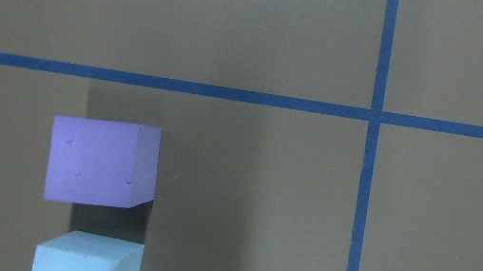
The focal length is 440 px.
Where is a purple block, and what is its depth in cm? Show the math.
Location: (102, 161)
Edges: (49, 157), (156, 169)
Size in pixels = √((156 - 49)² + (169 - 157)²) = 108 px
Real size ≈ 7.8 cm
Depth = focal length · real size / size in pixels = 440 · 7.8 / 108 = 31.8 cm
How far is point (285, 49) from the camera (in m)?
0.38
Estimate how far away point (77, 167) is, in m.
0.31
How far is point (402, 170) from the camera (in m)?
0.38
